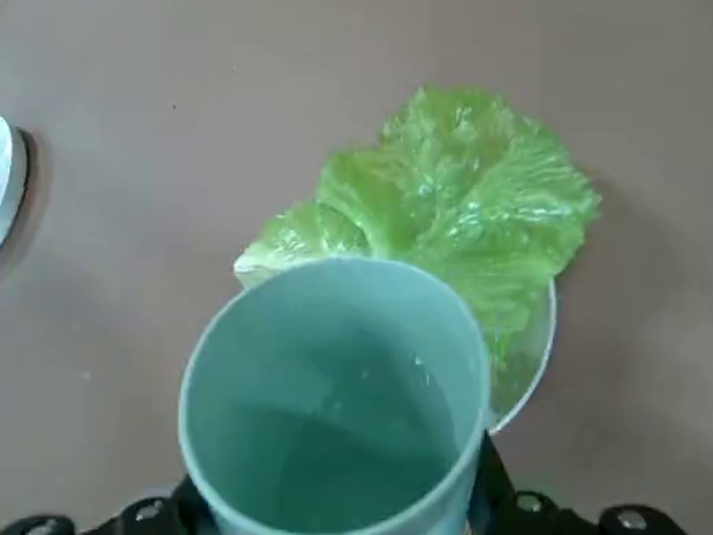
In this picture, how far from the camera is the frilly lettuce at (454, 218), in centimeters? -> 21.8 centimeters
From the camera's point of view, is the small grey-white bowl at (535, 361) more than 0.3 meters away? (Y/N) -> N
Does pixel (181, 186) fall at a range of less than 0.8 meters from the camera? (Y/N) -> Y
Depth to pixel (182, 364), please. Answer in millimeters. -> 370 millimeters
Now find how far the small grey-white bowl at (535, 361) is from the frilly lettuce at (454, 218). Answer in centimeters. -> 6.5 centimeters
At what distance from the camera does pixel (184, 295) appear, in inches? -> 15.2 inches
